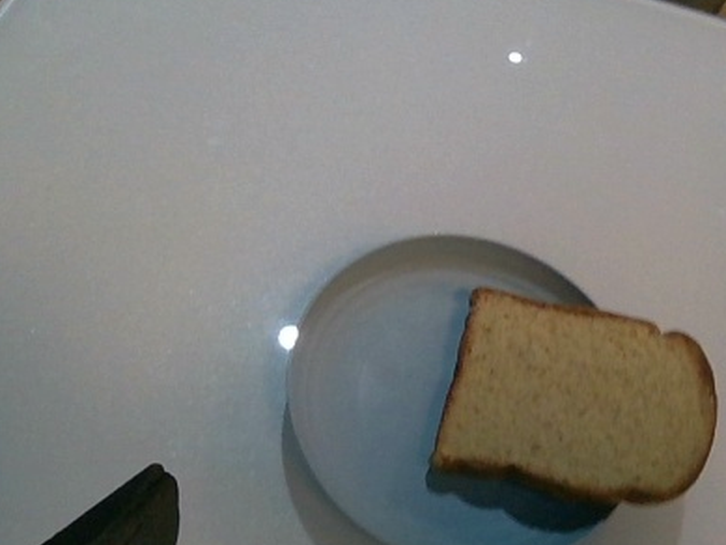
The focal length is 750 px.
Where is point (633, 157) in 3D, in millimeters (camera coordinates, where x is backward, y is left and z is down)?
(-562, -205, -87)

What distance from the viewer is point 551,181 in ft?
1.73

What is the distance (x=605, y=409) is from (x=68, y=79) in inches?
15.96

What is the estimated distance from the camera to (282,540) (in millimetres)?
357

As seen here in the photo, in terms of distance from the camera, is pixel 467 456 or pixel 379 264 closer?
pixel 467 456

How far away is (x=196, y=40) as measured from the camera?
0.56 m

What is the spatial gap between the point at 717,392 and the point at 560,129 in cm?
23.1

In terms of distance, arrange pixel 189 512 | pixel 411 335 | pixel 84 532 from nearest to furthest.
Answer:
pixel 84 532
pixel 189 512
pixel 411 335

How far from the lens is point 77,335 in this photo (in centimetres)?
41.3

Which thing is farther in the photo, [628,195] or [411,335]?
[628,195]

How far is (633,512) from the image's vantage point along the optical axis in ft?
1.26

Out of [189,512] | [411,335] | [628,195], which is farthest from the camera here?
[628,195]

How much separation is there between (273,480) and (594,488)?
16.0 centimetres

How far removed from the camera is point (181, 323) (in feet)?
1.38

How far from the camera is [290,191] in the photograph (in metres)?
0.49

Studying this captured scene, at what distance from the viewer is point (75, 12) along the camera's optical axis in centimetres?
55.7

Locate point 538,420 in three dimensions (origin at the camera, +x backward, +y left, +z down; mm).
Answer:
(-371, -90, 76)

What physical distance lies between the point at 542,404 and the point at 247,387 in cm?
15.7

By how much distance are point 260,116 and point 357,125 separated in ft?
0.22

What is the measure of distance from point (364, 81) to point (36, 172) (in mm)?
233

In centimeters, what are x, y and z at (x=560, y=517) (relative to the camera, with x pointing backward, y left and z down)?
(-36.6, -10.1, 12.5)

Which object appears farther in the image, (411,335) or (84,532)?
(411,335)

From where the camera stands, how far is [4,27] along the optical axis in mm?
539
